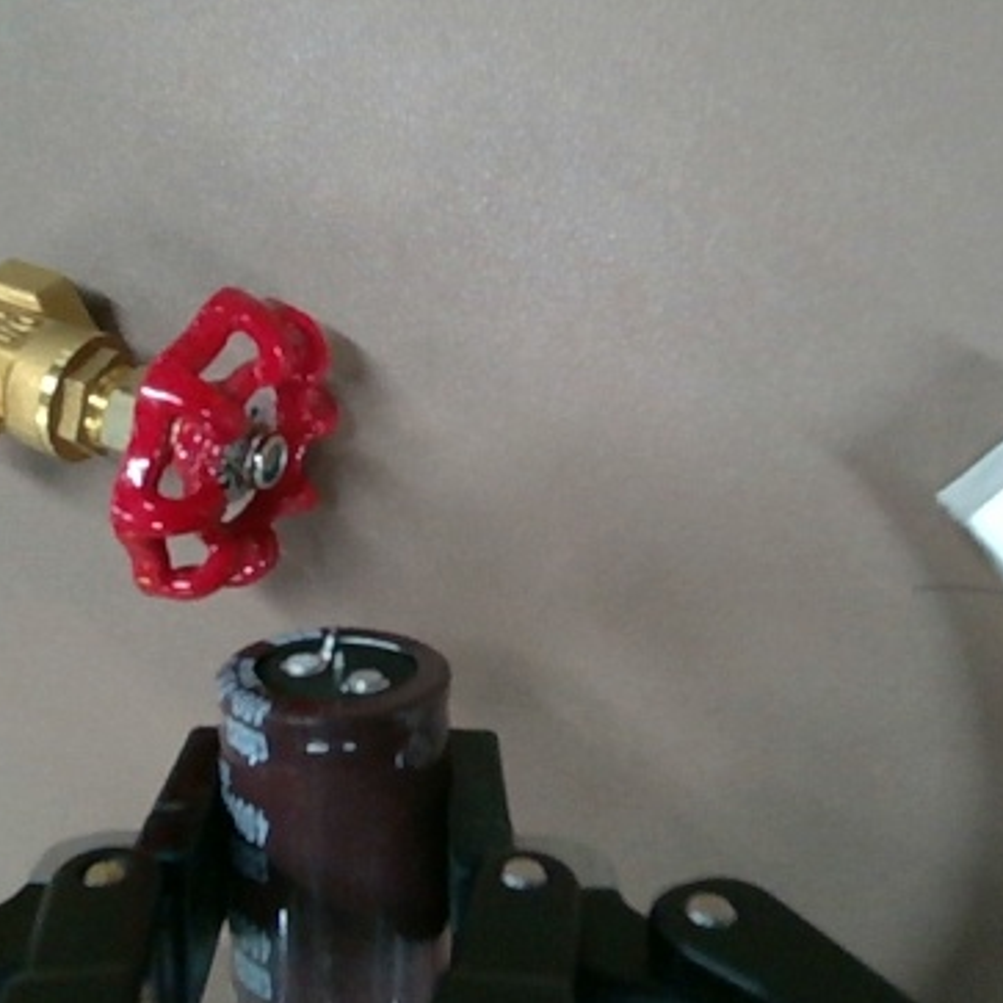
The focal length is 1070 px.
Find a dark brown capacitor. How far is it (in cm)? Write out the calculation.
Pixel: (332, 810)
Edges: (233, 837), (446, 837)
Size in pixels = 446 - 233 = 213 px
Actual size ≈ 2.6 cm
Distance = focal length · actual size / size in pixels = 1070 · 2.6 / 213 = 13.1 cm
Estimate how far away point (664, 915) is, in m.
0.108
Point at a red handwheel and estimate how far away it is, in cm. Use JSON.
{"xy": [172, 429], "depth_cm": 15.6}
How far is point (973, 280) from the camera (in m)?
0.170
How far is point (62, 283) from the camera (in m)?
0.195
